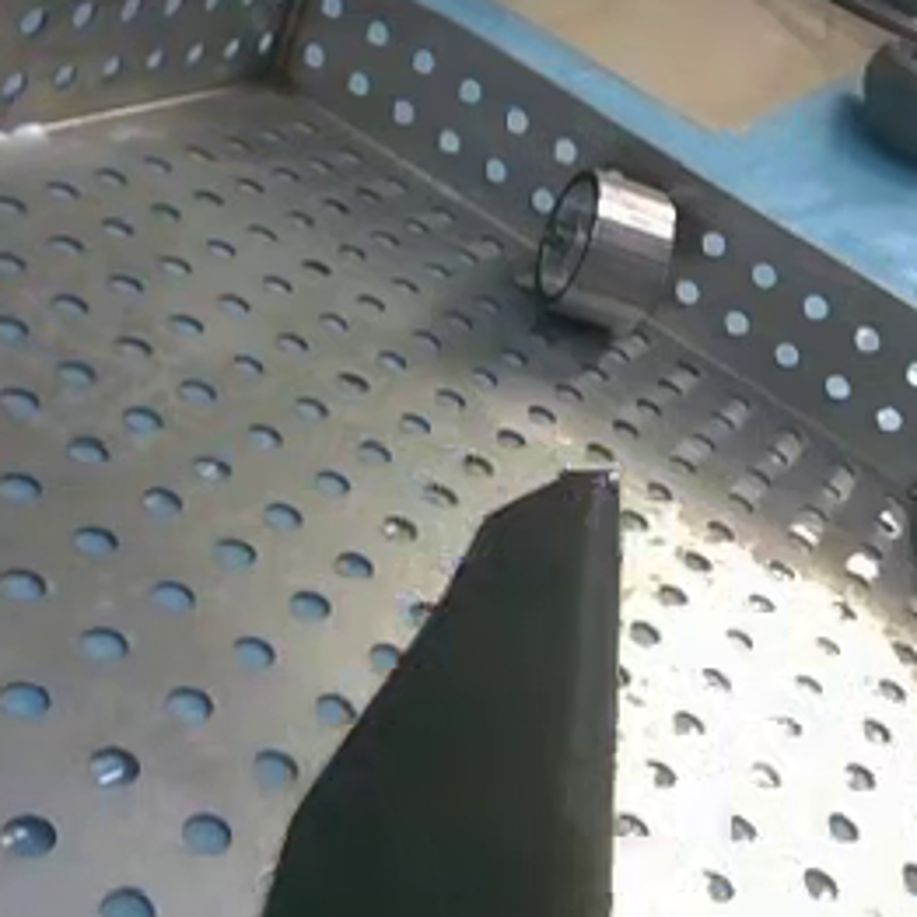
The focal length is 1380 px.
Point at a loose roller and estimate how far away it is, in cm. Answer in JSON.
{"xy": [610, 243], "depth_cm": 30.5}
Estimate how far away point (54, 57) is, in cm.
28.0
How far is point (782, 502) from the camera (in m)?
0.296
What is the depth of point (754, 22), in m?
0.676
